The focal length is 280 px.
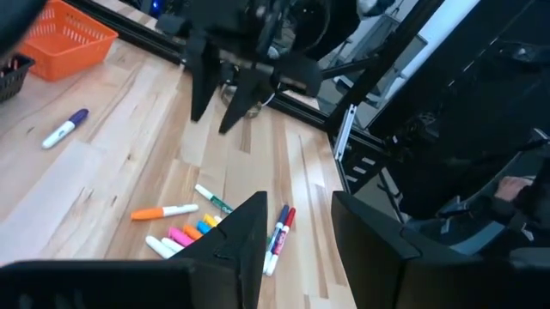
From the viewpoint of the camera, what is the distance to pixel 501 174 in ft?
3.394

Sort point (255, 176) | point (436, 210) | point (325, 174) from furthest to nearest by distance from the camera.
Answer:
point (436, 210), point (325, 174), point (255, 176)

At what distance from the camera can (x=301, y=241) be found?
0.452 metres

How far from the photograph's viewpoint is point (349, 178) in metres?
0.891

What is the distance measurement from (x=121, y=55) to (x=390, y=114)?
272.5 cm

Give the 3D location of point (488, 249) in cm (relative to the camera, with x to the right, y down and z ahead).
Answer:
(71.5, 31.2, 92.9)

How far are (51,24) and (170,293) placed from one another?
641 mm

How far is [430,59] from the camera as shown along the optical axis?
8.577ft

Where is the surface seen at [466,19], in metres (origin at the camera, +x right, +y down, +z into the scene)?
(1.675, -1.219, 2.432)

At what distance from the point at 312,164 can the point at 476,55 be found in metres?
2.354

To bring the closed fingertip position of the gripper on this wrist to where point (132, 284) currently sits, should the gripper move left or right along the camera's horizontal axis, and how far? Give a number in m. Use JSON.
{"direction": "left", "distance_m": 0.029}

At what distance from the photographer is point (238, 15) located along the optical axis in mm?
231

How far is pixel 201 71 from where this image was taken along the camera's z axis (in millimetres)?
291

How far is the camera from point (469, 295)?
0.137 ft

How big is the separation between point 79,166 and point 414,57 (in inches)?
107.78

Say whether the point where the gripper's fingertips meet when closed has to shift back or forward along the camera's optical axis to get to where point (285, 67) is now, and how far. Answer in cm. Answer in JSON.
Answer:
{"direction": "forward", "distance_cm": 15.4}

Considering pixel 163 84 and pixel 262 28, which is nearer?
pixel 262 28

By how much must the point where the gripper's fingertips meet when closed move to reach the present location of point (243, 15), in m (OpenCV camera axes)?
(-0.038, -0.138, 0.121)

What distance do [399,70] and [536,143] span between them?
1785 millimetres

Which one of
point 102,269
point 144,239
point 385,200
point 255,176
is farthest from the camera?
point 385,200

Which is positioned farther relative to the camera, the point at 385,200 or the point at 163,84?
the point at 385,200

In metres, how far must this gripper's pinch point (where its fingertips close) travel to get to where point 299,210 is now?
0.401

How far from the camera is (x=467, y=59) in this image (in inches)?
89.24

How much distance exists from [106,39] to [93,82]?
7.9 centimetres

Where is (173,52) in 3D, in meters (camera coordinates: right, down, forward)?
(-0.238, -0.240, 0.638)

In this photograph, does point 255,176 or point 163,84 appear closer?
point 255,176

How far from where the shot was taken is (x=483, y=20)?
2.277 metres
